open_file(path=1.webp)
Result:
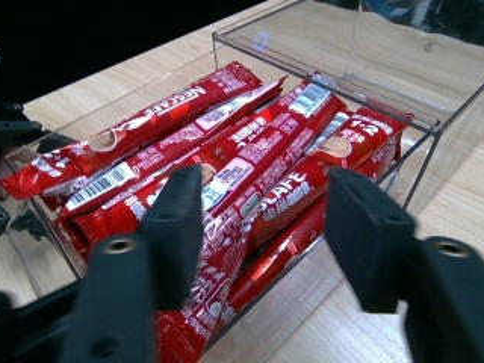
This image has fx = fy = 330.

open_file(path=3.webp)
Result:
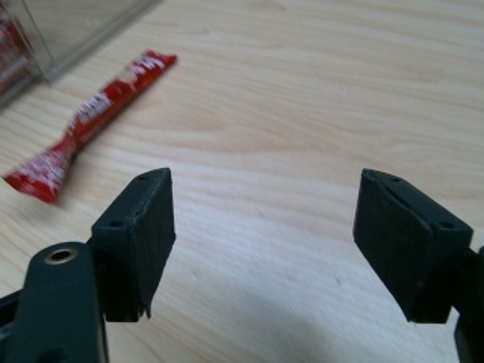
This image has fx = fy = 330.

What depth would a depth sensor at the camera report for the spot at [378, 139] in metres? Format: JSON {"value_m": 0.193}
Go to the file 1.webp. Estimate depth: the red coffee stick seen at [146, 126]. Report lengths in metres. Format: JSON {"value_m": 0.168}
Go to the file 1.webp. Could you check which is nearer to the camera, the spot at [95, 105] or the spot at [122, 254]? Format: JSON {"value": "spot at [122, 254]"}
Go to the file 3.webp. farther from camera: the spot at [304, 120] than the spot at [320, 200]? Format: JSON {"value": true}
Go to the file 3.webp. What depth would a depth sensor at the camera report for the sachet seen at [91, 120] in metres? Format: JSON {"value_m": 0.192}
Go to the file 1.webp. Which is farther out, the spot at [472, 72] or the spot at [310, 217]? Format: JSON {"value": "spot at [472, 72]"}
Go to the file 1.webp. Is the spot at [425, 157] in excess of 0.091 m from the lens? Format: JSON {"value": true}
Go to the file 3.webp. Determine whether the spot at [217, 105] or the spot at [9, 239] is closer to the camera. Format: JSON {"value": "spot at [9, 239]"}
